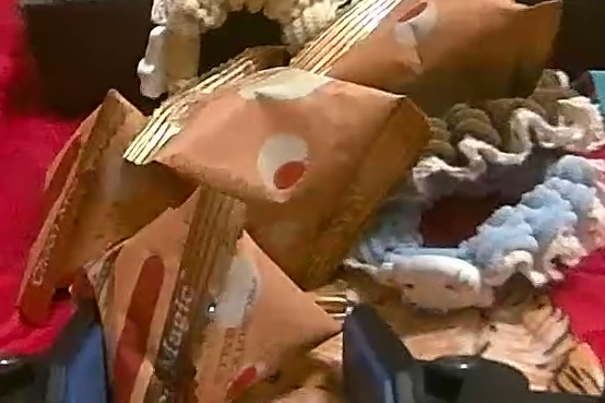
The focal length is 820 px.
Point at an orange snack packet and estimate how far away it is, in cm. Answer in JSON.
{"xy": [313, 149], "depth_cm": 18.2}
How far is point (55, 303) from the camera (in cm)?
18.9
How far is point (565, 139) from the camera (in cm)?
18.3
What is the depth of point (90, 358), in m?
0.12
